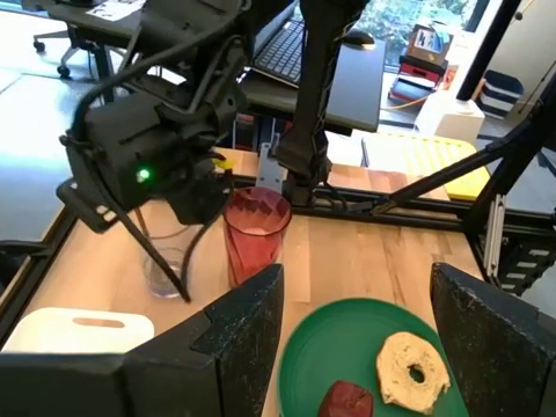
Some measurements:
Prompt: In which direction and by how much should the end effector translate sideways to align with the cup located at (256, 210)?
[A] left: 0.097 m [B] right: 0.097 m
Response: [A] left: 0.097 m

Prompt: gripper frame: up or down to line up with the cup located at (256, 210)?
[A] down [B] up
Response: [A] down

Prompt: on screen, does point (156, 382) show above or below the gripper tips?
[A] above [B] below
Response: [B] below

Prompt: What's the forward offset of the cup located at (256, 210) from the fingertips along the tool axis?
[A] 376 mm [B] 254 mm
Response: [A] 376 mm

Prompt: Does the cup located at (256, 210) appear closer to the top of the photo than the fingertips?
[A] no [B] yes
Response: [B] yes

